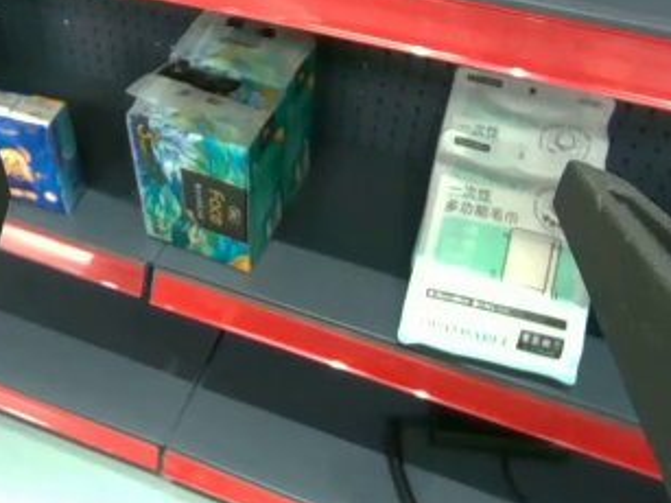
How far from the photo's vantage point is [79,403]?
0.975 meters

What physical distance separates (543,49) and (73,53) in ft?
2.043

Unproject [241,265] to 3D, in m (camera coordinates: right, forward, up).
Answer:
(-0.100, 0.752, -0.014)

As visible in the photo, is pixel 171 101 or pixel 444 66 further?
pixel 444 66

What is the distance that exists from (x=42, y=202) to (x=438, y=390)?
0.463 meters

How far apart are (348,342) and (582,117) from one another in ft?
1.060

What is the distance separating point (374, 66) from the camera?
807mm

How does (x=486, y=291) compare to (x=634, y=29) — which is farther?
(x=486, y=291)

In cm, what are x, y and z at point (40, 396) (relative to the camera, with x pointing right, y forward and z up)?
(-41.3, 97.0, -20.5)

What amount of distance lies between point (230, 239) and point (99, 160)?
0.227 meters

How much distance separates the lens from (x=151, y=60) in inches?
33.36

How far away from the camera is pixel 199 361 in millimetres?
1053

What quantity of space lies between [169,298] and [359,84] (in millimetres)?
325

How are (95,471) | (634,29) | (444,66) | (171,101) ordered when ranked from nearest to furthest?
1. (634,29)
2. (171,101)
3. (444,66)
4. (95,471)

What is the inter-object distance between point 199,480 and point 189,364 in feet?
0.544

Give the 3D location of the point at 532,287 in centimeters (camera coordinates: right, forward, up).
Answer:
(18.5, 72.5, -3.3)

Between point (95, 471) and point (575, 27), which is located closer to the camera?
point (575, 27)

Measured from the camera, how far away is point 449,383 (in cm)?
72.0

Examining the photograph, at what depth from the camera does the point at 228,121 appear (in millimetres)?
639

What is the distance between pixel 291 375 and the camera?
3.502 ft

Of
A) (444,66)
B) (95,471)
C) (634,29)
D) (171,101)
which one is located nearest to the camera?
(634,29)

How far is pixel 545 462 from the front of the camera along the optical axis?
106.6 centimetres

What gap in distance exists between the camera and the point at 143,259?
74.7cm
